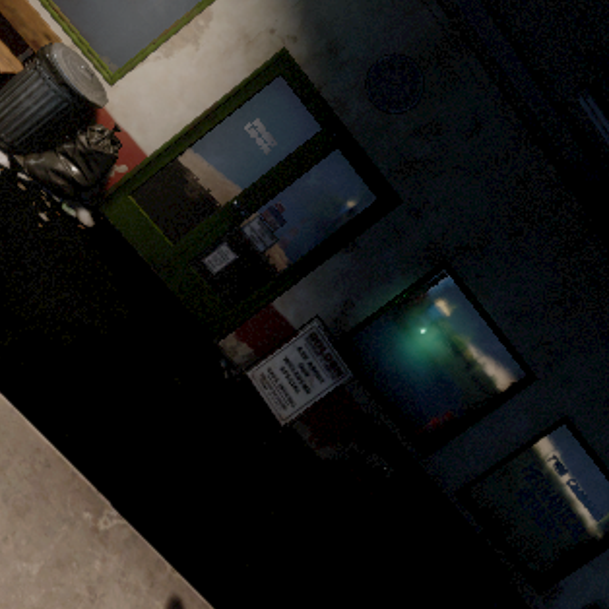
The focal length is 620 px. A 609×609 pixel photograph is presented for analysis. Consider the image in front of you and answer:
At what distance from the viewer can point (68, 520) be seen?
375 cm

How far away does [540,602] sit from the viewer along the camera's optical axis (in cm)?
776

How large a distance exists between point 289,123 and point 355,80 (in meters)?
0.81

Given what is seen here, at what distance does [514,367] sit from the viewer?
6.85 m

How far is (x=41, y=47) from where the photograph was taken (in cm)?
562

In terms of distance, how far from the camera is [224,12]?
585 cm

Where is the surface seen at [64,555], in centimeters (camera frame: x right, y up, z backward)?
(-120, -126, -360)

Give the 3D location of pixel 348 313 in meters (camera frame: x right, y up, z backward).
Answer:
(0.51, -0.06, -6.75)

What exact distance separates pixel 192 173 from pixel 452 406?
12.5 feet

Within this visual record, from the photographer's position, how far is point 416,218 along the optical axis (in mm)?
6346

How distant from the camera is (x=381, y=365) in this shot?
6977 mm

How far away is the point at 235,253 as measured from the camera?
6741mm

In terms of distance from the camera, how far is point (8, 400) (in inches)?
165

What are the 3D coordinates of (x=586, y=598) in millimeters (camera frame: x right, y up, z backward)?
(3467, -3502, -7693)
